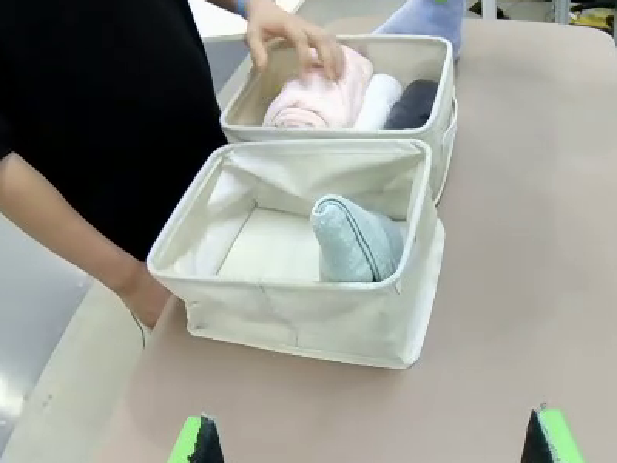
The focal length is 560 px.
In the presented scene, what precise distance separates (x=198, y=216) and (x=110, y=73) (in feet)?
0.74

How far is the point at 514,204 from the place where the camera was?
0.69 m

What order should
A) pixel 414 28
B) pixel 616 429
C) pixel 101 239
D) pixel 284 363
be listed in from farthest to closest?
pixel 414 28
pixel 101 239
pixel 284 363
pixel 616 429

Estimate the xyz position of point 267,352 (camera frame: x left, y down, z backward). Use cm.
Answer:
(4.7, 13.5, -61.8)

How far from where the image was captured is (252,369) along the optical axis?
23.84 inches

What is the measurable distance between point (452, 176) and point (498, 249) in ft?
0.47

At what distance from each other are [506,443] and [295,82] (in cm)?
51.6

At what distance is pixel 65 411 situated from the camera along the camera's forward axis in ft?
5.55

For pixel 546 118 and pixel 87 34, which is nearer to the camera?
pixel 87 34

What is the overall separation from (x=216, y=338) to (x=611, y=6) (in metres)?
2.83

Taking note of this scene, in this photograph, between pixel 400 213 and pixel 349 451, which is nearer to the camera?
pixel 349 451

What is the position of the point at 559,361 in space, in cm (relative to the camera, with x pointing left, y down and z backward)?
(-26.2, 13.5, -53.4)

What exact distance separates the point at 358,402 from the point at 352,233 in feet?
0.59

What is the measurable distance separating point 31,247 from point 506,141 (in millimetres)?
2202

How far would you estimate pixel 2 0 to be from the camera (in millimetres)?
542

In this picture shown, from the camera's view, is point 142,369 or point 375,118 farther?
point 375,118

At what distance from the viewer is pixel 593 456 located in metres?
0.46

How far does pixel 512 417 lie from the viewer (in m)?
0.50

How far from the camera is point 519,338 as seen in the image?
22.12 inches

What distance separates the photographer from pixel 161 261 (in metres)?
0.61

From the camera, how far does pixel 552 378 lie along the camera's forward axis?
1.711 feet

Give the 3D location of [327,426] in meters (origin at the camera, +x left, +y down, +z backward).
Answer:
(-0.018, 0.197, -0.542)

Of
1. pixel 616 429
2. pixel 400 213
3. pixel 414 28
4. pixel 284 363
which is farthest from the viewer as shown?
pixel 414 28
